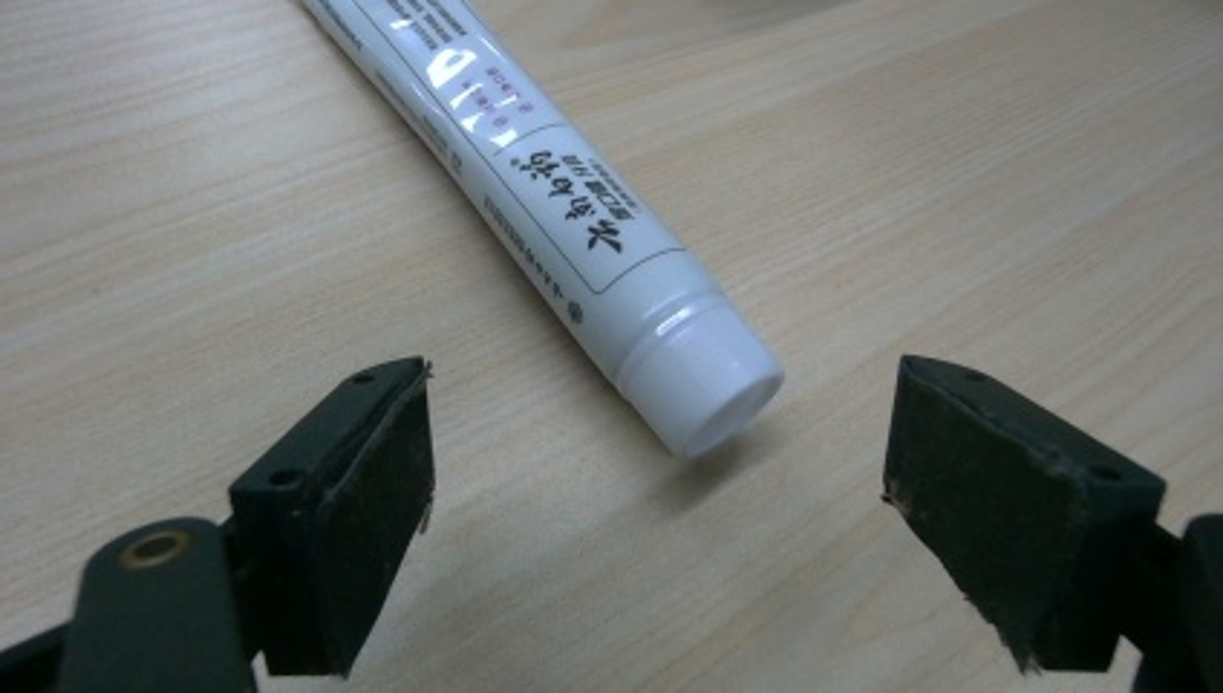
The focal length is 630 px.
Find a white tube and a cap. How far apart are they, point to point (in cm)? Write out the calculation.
White tube: pixel (636, 295), depth ≈ 12.1 cm
Cap: pixel (702, 382), depth ≈ 11.5 cm
Difference in the image plane ≈ 2.0 cm
Depth difference = 12.1 − 11.5 = 0.6 cm
Distance = √(difference in the image plane² + depth difference²) = √(2.0² + 0.6²) = 2.1 cm
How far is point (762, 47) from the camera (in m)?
0.21
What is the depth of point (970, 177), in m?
0.19
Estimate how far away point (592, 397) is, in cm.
13.8
